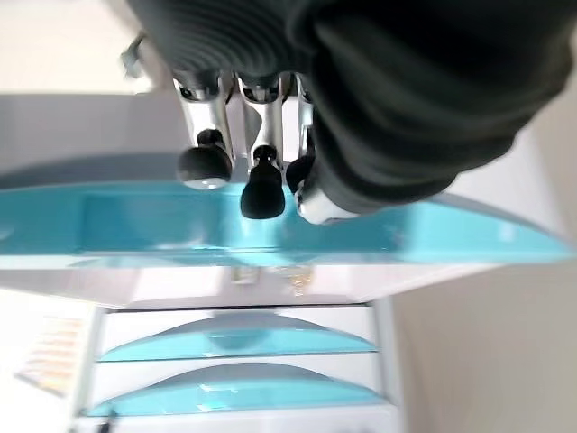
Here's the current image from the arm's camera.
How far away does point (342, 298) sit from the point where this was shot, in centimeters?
45.0 cm
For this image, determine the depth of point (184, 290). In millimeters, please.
448 mm
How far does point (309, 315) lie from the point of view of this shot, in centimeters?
43.1 cm
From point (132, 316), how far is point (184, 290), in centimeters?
8.6 cm
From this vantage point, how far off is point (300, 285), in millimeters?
454 mm
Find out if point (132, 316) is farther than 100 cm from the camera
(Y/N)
N
